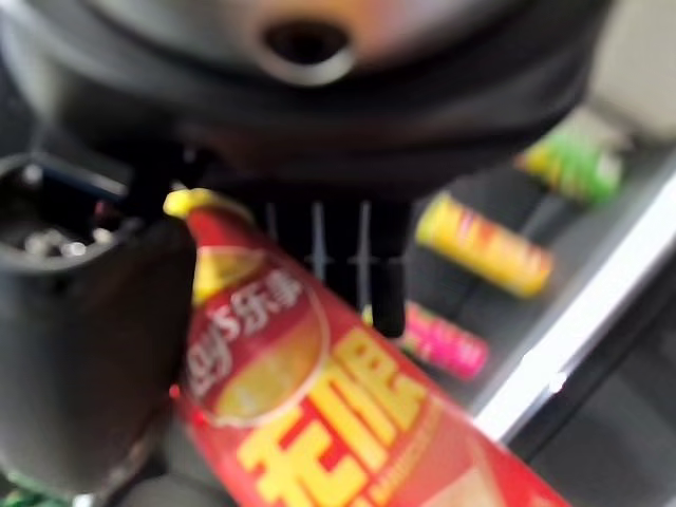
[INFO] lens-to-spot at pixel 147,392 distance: 0.07 m
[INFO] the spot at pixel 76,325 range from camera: 0.05 m
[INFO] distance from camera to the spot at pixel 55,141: 0.07 m
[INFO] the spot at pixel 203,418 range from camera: 0.07 m
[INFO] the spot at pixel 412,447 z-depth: 0.07 m
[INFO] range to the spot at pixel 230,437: 0.07 m
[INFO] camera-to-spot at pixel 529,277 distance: 0.45 m
